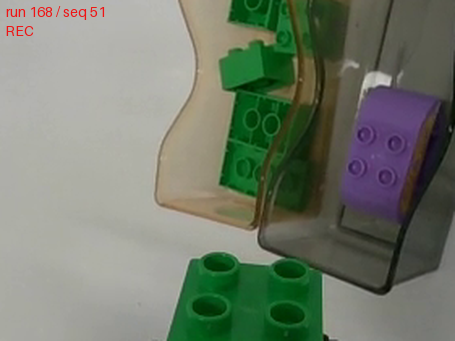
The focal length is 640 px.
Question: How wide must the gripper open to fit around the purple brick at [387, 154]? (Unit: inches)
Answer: about 1.5in

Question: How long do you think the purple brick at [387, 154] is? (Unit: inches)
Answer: about 2.4in

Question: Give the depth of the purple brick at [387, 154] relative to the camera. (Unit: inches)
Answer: about 11.8in

